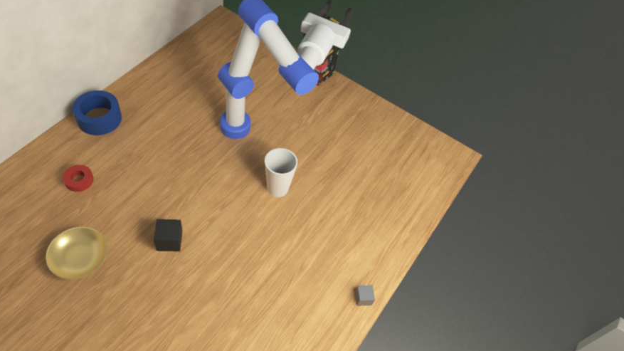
The distance from the camera to the block at (x=364, y=295) is 1.18 meters.
The distance from the camera to the bowl at (x=76, y=253) is 1.19 meters.
The distance from the camera to point (x=415, y=189) is 1.41 meters.
